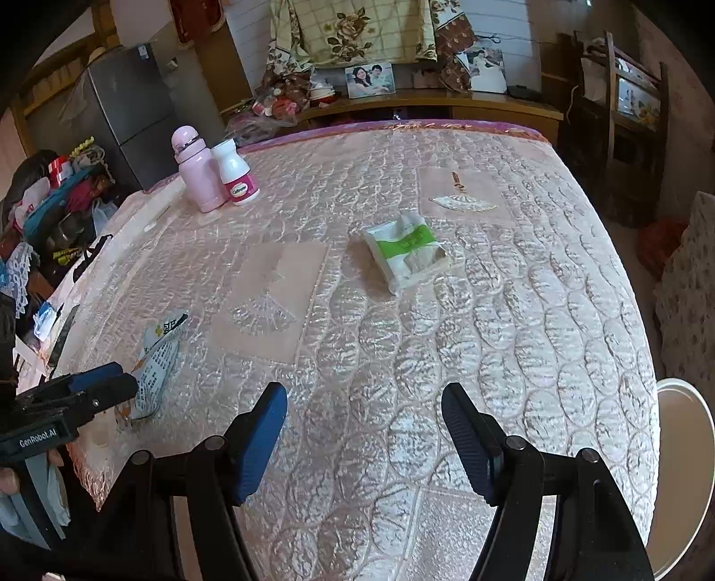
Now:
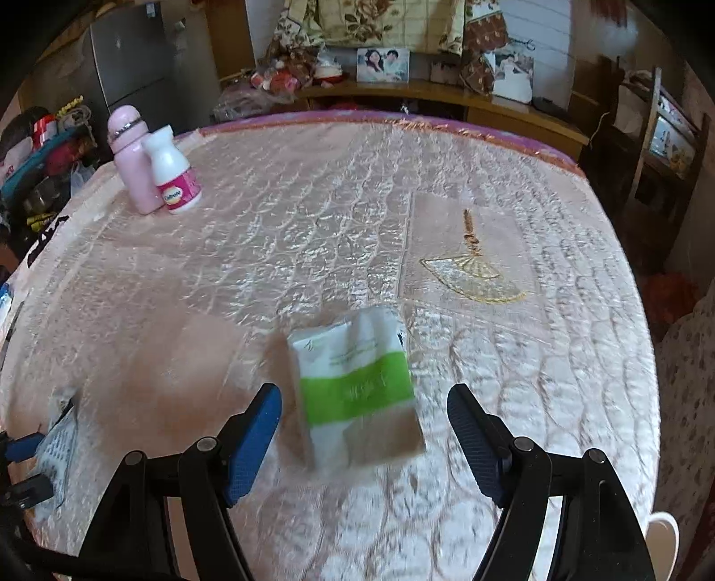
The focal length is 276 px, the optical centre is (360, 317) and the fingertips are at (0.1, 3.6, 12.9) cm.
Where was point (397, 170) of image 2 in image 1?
[403, 157]
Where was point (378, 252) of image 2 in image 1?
[402, 199]
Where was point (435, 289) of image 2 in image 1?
[440, 210]
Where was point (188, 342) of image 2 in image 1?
[285, 260]
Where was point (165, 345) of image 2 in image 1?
[267, 265]
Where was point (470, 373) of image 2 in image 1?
[469, 241]
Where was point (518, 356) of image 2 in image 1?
[498, 233]
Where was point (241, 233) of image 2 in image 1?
[307, 203]
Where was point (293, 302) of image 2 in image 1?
[357, 227]
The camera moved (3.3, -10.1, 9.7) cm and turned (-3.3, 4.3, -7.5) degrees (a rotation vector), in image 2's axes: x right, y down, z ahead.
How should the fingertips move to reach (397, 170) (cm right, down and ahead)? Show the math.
In image 1: (403, 157)
Lens distortion: too large to triangulate
Depth by eye ~ 27.1 cm
Right of the camera ~ 4.2 cm
Down from the camera ~ -16.2 cm
Offset = (right, down, depth) - fingertips = (4.2, -16.2, 27.1) - (0.1, 3.6, 12.9) = (4.1, -19.8, 14.2) cm
Between the fingers? no
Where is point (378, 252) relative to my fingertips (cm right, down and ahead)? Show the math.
In image 1: (402, 199)
Lens distortion: too large to triangulate
Depth by eye ~ 19.5 cm
Right of the camera = (x - centre x) * depth / focal length = (378 - 360) * 19.5 / 276 = 1.3 cm
Down from the camera = (y - centre y) * depth / focal length = (252 - 317) * 19.5 / 276 = -4.6 cm
Offset = (right, down, depth) - fingertips = (1.3, -4.6, 19.5) - (0.1, 3.6, 12.9) = (1.2, -8.2, 6.6) cm
Between the fingers? no
